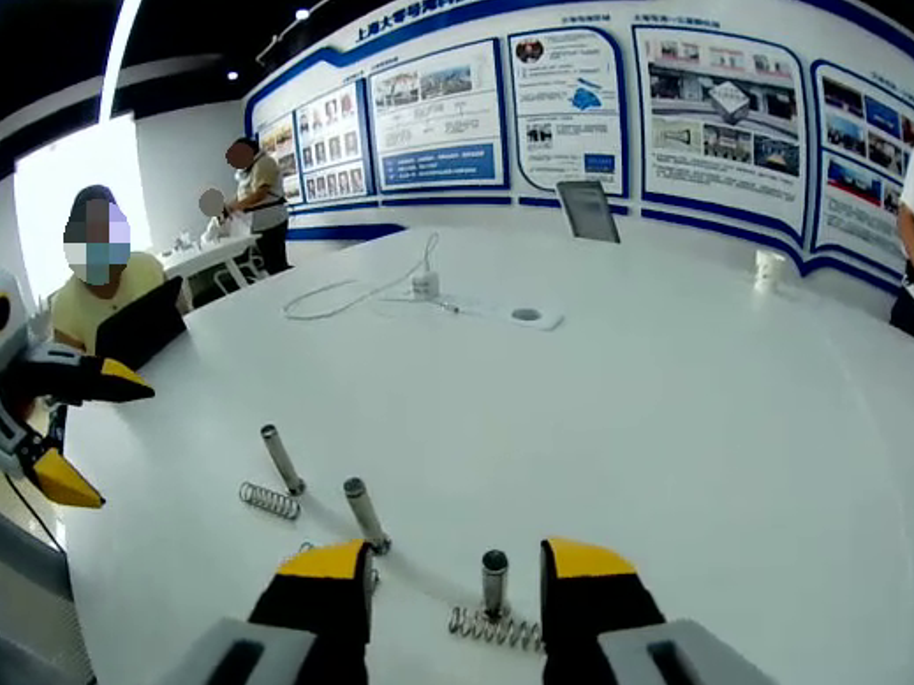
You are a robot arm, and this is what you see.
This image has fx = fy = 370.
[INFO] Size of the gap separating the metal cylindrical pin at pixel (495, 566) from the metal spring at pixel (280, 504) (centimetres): 14.2 cm
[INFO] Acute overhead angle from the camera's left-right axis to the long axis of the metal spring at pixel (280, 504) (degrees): 13°
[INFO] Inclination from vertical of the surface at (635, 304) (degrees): 90°
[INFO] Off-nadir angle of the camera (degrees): 63°
